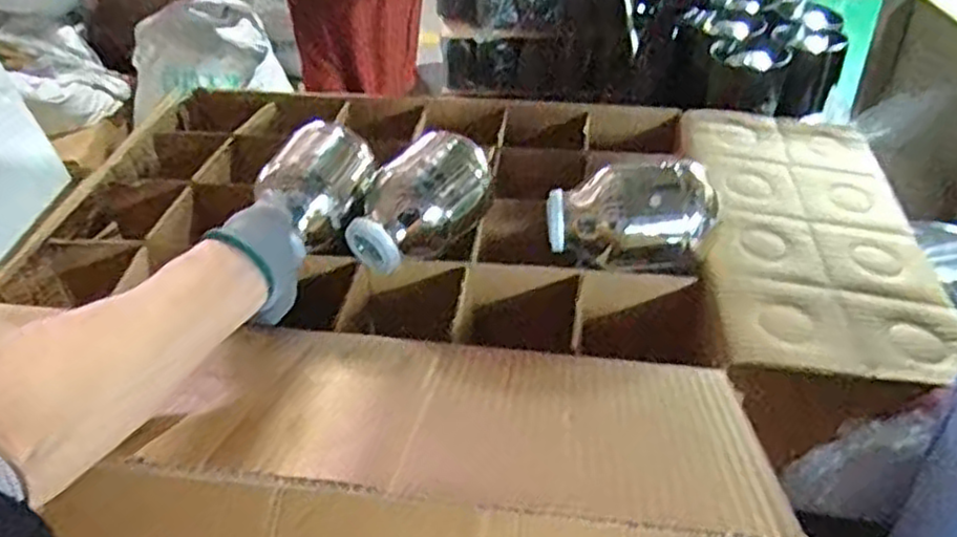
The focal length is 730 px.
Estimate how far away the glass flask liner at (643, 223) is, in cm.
69.1
